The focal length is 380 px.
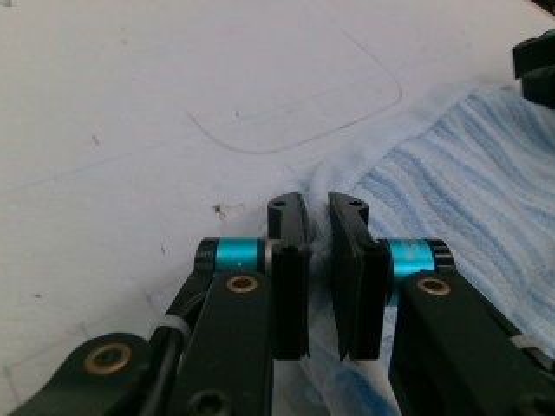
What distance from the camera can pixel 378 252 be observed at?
7.9 cm

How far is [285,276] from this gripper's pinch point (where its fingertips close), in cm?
3.6

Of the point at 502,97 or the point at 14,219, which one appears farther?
the point at 502,97

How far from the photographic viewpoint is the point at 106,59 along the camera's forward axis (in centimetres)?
18.2

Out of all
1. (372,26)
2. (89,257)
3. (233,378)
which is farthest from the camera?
(372,26)

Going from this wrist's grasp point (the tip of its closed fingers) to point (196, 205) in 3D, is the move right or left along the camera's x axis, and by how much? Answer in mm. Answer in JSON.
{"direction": "left", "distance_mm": 41}

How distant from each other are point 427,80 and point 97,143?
0.215m

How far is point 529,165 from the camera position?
20.8 centimetres

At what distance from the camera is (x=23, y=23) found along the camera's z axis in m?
0.181

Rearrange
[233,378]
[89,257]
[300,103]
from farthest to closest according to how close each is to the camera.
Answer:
1. [300,103]
2. [89,257]
3. [233,378]

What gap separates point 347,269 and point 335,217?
17mm

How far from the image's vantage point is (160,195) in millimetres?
145

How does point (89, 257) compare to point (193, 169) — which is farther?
point (193, 169)

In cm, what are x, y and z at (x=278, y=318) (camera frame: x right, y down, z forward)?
(0.0, 2.4, 8.1)

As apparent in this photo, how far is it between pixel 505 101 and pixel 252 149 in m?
0.161

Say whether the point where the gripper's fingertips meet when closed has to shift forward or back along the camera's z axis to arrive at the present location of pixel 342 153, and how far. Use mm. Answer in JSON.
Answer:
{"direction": "forward", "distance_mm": 68}

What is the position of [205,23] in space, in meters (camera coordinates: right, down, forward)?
(-0.043, -0.110, 0.224)

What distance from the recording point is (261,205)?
0.155 metres

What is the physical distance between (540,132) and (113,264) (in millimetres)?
238

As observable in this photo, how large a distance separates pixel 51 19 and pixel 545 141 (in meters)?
0.279

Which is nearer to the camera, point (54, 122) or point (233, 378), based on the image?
point (233, 378)

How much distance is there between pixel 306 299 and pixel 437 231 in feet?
0.346

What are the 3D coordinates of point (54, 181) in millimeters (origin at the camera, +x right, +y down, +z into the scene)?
(-81, -10, 136)

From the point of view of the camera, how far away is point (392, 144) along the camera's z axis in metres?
0.188

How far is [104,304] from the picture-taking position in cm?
11.6

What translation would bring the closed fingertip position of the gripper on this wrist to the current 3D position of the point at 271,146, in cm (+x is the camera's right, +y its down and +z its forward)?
(-1.3, -3.6, 6.4)

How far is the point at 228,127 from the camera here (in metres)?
0.177
